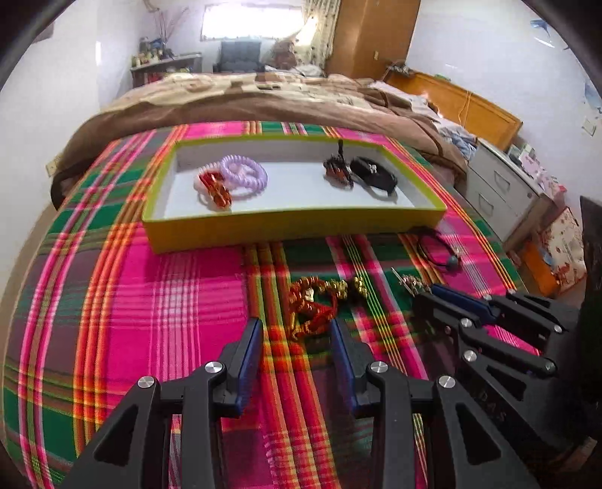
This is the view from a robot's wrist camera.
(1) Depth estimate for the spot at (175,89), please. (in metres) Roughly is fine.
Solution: 0.64 metres, roughly.
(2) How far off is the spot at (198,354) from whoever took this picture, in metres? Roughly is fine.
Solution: Somewhere near 0.12 metres.
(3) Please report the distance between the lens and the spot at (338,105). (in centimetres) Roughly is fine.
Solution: Depth: 79 centimetres.
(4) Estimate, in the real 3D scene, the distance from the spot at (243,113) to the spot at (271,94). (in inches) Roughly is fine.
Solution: About 10 inches apart.
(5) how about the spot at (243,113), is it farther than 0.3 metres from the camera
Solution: yes
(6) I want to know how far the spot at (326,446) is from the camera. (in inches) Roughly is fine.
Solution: The depth is 4 inches.
